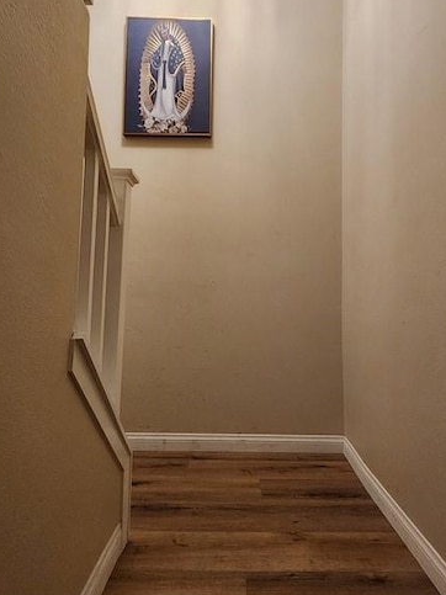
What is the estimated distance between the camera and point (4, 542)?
92 cm

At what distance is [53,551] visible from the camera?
1151 mm

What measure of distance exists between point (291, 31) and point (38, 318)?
2621mm

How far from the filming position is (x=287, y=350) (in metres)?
2.88

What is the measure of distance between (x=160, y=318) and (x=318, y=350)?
0.95m

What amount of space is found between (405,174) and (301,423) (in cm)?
160

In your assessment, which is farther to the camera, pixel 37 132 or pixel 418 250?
pixel 418 250

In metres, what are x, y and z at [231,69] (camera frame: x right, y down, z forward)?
(0.05, -1.41, 2.90)

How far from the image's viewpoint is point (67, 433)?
1230mm

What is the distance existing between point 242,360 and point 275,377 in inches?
8.6

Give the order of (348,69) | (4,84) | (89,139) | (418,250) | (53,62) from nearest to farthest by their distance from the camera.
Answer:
(4,84) → (53,62) → (89,139) → (418,250) → (348,69)

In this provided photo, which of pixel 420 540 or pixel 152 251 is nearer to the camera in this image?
pixel 420 540

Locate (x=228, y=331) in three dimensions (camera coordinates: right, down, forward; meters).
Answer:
(0.04, 0.20, 2.90)

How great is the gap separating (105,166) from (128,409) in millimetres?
1699

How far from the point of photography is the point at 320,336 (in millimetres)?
2876

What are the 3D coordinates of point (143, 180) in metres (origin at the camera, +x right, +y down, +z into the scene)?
(-0.48, -0.72, 2.92)

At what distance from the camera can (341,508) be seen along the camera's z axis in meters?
2.08

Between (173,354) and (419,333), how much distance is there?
1.57 m

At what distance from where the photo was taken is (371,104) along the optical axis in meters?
2.28

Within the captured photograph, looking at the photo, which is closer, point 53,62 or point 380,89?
point 53,62

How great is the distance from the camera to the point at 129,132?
2901mm

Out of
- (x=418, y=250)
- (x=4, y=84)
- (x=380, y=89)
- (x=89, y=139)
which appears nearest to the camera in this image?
(x=4, y=84)

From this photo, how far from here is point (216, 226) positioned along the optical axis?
2917 mm
